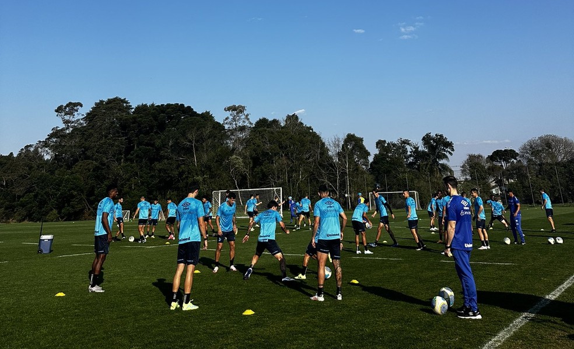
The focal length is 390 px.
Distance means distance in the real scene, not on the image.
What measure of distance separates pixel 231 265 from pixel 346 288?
397 centimetres

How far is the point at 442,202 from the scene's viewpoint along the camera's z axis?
1731 cm

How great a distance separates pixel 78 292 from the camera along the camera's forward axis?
30.0 feet

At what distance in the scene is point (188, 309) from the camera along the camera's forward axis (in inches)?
289

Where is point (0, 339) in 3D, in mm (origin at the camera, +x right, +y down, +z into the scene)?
(-4354, 2517, 5949)

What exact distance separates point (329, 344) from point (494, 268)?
288 inches

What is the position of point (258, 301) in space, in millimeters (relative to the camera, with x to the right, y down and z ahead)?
(-582, 2557, 7879)

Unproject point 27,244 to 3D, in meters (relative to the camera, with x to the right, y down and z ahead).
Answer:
(-14.23, 3.82, 21.41)

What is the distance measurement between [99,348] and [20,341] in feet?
4.50

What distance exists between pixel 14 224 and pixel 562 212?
66.3 meters

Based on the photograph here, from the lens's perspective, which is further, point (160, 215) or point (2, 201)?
point (2, 201)

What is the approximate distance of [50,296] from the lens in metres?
8.72

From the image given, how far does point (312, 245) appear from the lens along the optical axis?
31.5 ft

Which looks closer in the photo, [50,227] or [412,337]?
[412,337]

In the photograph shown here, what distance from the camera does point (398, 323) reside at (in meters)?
6.24

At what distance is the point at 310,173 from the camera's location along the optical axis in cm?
7444

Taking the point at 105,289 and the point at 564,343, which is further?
the point at 105,289

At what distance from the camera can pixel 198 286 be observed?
9469 millimetres

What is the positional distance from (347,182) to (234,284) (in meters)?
64.3

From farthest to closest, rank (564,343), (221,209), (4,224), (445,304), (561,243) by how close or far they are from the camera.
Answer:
(4,224), (561,243), (221,209), (445,304), (564,343)

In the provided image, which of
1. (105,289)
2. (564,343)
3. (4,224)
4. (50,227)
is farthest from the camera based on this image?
(4,224)

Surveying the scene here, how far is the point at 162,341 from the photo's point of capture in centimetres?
567

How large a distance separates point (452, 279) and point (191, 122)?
68.9m
